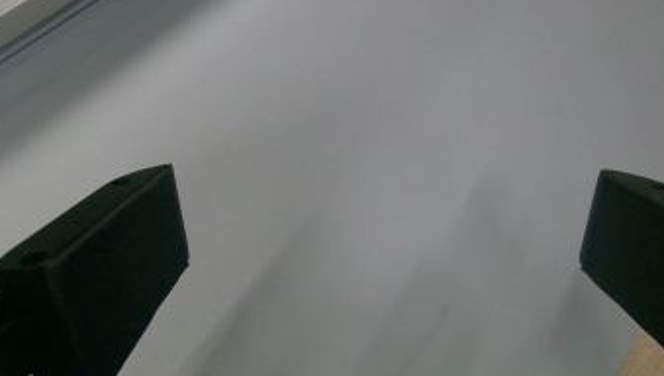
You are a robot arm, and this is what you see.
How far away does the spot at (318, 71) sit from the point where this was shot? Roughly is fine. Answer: 17 centimeters
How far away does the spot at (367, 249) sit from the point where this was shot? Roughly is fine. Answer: 13 centimeters
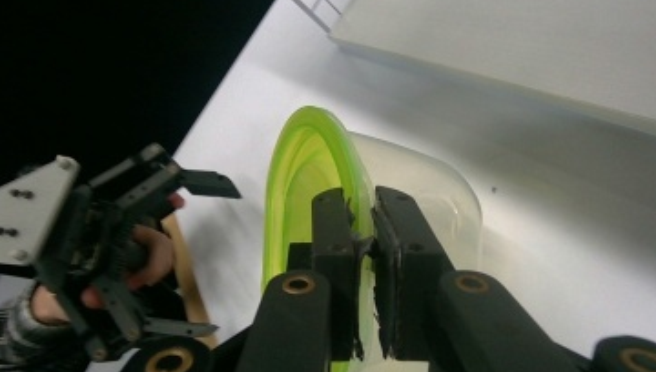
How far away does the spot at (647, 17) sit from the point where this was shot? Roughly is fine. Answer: 16 centimeters
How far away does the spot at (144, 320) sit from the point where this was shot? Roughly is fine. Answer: 24 centimeters
